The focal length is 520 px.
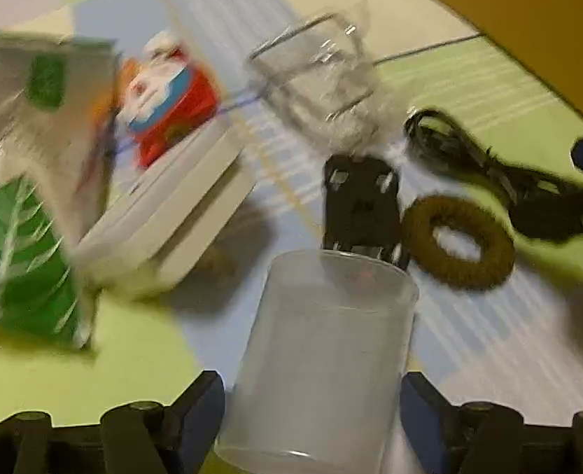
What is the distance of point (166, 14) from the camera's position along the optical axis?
0.33 m

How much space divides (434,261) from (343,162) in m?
0.06

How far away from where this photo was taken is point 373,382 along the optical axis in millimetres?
136

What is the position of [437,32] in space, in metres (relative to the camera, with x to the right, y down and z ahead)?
(0.098, -0.140, 0.329)

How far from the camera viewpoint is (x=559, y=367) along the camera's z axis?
187mm

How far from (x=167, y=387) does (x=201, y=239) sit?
0.06m

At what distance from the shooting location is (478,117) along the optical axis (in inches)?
10.92

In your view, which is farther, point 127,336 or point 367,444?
point 127,336

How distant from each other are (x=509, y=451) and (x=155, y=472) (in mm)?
60

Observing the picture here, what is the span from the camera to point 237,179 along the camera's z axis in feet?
0.61

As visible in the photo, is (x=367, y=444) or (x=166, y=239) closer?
(x=367, y=444)

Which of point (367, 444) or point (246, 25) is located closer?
point (367, 444)

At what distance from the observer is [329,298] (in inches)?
5.81

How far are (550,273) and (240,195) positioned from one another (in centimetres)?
14.0

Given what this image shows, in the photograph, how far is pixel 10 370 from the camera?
183mm

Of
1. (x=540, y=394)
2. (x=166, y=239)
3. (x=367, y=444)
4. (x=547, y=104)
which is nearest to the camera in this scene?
(x=367, y=444)

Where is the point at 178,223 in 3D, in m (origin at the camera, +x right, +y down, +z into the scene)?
(-0.036, -0.004, 0.163)

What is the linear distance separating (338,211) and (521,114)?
0.15 m

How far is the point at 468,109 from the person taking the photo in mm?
281

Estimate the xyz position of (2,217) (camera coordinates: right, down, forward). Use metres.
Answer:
(-0.114, -0.009, 0.185)

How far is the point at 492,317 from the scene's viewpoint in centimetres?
20.1

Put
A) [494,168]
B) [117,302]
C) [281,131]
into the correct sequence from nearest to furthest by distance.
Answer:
[117,302] → [494,168] → [281,131]

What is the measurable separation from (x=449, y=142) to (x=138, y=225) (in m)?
0.15
